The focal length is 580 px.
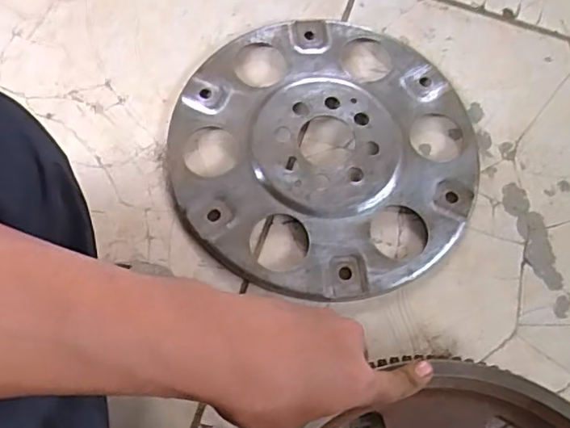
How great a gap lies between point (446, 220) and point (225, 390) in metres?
0.265

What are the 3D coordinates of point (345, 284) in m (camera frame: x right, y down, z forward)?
(0.047, 0.056, 0.455)

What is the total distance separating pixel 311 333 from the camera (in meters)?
0.310

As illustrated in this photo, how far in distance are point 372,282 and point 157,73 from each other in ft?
0.876

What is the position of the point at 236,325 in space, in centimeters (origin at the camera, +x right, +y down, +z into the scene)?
(-2.4, 5.7, 29.2)

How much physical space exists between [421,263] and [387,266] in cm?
2.8

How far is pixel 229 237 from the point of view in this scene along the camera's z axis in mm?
463

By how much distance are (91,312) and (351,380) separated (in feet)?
0.478

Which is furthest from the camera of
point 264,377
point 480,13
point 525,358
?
point 480,13

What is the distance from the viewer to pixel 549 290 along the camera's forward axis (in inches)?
18.43

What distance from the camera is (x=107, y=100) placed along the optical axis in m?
0.515

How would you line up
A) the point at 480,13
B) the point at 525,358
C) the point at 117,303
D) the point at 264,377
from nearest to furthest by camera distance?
the point at 117,303, the point at 264,377, the point at 525,358, the point at 480,13

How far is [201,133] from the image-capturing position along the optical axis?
0.502m

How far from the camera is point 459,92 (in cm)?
52.9

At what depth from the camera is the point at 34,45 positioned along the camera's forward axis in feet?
1.764

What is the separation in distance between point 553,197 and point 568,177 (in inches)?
1.01

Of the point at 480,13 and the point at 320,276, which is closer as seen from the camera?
the point at 320,276

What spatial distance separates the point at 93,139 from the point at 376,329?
0.947 feet

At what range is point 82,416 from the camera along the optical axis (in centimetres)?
29.9

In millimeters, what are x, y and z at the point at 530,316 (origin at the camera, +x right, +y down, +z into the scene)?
(195, 81, 460)

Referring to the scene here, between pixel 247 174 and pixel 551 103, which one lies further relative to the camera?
pixel 551 103

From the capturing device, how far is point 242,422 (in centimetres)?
30.2

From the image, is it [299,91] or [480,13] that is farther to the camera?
[480,13]
